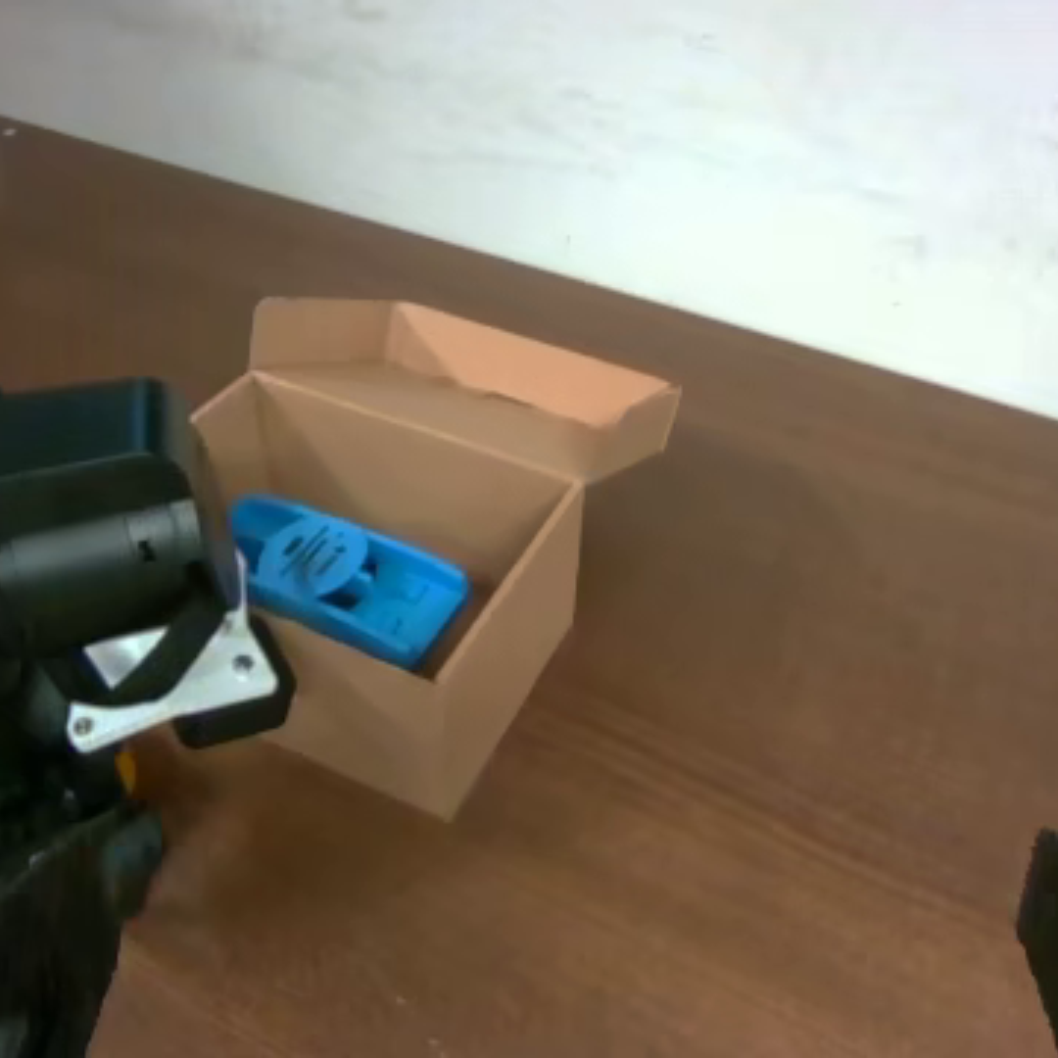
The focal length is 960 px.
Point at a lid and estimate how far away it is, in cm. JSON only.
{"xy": [477, 383], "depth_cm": 59.9}
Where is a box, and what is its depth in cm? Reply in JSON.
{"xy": [424, 424], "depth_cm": 47.9}
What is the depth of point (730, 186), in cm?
69.2
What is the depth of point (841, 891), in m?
0.413
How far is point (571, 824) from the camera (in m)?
0.429
